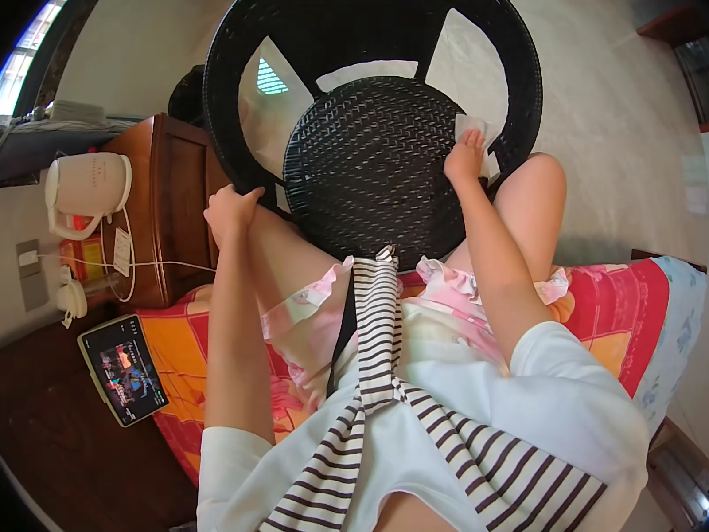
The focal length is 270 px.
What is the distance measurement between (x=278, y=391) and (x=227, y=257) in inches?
13.51

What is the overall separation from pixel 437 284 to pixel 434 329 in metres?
0.096

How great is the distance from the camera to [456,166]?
425 millimetres

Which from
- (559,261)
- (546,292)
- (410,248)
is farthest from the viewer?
(559,261)

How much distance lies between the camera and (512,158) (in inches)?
16.12

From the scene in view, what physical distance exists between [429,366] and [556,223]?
12.41 inches

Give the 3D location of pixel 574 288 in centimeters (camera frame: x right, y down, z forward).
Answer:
(45.8, 4.7, 43.4)

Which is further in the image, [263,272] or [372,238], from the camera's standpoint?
[372,238]

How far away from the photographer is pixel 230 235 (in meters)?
0.374

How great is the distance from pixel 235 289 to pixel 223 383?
0.379 feet

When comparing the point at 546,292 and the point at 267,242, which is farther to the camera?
the point at 267,242

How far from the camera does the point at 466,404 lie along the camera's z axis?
204mm

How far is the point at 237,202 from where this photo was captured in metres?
0.402

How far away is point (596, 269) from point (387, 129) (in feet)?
1.907

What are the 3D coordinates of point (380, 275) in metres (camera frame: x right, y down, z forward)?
(0.043, 0.015, 0.447)

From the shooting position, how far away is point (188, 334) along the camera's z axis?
0.541 meters

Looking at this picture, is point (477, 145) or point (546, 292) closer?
point (546, 292)

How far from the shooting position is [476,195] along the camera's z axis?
391 millimetres

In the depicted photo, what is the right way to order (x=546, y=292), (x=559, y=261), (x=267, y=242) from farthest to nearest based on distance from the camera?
(x=559, y=261) > (x=267, y=242) > (x=546, y=292)

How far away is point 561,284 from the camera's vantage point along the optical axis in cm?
35.0

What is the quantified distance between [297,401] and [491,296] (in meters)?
0.452

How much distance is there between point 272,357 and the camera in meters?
0.535

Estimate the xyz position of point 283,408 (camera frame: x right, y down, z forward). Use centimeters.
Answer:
(-17.0, 32.9, 55.8)
